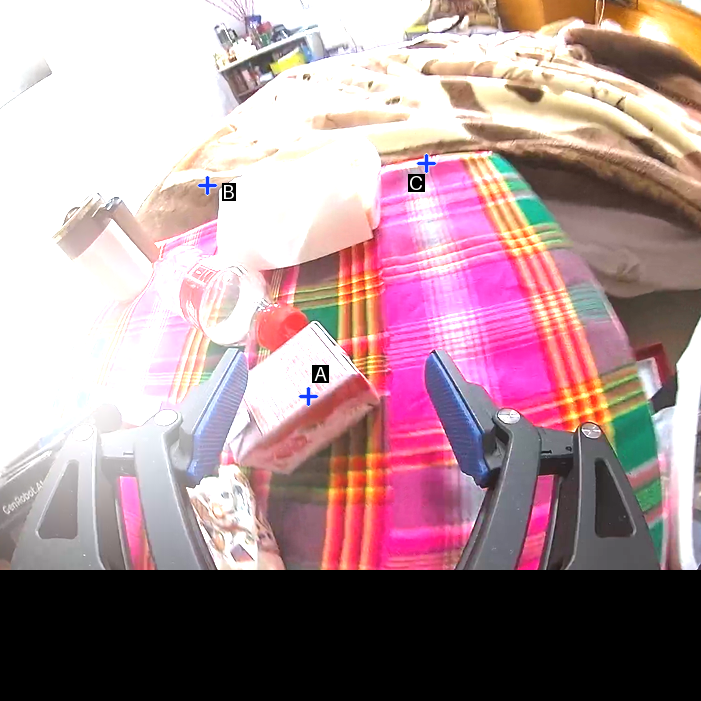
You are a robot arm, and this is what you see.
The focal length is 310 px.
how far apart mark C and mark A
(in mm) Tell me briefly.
Mark A lies at a distance from mark C of about 259 mm.
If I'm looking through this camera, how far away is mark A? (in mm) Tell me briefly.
The distance from the camera to mark A is 122 mm.
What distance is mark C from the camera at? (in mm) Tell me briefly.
From the lens, mark C is about 293 mm away.
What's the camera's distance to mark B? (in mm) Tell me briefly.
Looking through the camera, mark B is about 499 mm away.
